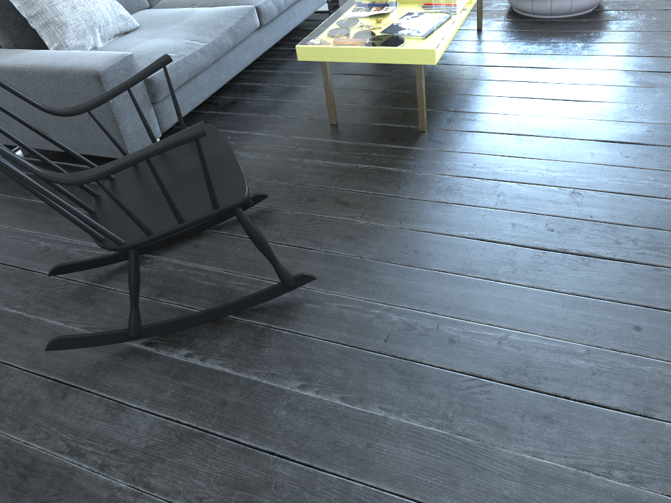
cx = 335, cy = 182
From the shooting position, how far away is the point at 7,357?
5.57 feet

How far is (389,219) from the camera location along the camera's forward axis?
79.0 inches

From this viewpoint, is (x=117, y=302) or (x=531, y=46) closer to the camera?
(x=117, y=302)

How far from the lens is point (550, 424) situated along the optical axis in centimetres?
130

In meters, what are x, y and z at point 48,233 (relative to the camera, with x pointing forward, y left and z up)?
(2.22, 1.10, -0.20)

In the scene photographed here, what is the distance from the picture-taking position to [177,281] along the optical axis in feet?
6.17

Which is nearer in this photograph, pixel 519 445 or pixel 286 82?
pixel 519 445

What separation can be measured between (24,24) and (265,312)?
199cm

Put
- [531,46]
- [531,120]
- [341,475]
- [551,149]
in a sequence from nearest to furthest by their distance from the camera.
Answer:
[341,475]
[551,149]
[531,120]
[531,46]

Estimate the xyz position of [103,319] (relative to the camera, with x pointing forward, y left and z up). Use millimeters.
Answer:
(1779, 716, -421)

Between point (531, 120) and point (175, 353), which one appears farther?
point (531, 120)

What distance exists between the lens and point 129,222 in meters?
1.59

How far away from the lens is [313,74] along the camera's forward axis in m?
3.18

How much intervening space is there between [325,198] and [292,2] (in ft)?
5.87

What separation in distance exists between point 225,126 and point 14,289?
3.88 feet

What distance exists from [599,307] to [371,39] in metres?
9.24

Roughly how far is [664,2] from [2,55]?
3553 millimetres

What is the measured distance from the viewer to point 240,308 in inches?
67.7

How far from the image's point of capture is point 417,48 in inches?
87.6

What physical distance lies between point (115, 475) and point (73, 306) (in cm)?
67

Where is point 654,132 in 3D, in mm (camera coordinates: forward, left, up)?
(2240, -1237, 195)

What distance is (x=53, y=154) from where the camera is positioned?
9.10 feet

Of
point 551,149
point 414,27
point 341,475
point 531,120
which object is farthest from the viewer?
point 414,27
